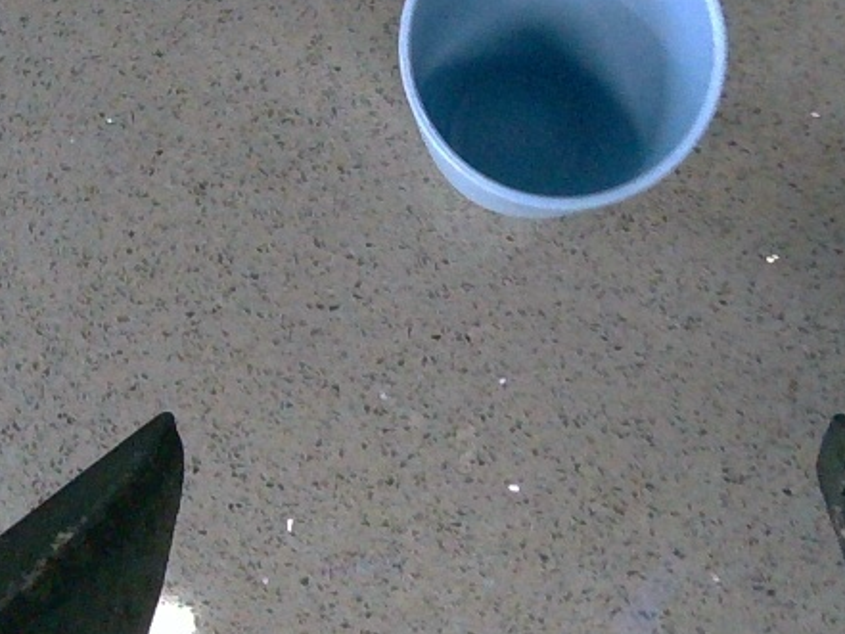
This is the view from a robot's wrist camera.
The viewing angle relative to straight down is 2 deg.
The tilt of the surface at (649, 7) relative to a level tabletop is 87 deg.
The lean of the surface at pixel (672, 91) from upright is 2 deg.
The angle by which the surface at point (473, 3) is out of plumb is 3 deg.
